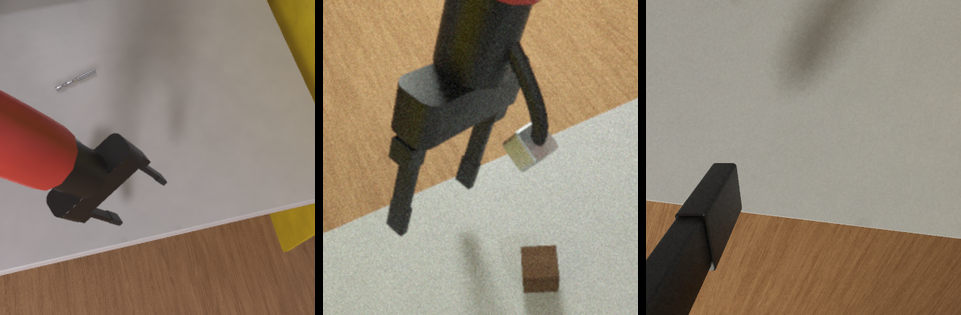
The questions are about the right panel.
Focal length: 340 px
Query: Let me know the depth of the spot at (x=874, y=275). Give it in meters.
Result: 1.336 m
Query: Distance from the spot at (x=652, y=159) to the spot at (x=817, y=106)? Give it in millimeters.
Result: 79 mm
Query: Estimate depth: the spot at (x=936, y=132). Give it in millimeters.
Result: 197 mm
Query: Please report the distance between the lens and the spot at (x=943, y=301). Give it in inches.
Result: 63.1 in
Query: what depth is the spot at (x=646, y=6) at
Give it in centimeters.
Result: 12.7 cm
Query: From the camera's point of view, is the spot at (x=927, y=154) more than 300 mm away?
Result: nope
